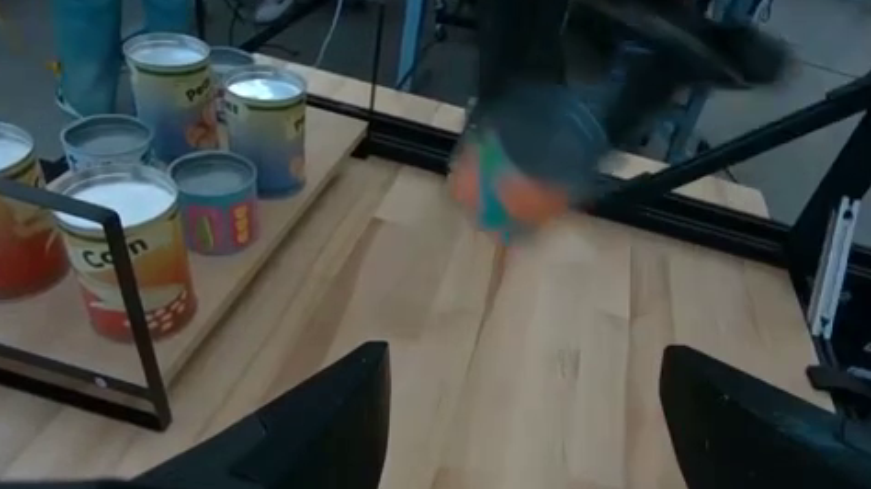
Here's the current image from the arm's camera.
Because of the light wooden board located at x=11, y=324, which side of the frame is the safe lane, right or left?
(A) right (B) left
A
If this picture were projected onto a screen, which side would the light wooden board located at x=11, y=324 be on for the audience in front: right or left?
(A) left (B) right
A
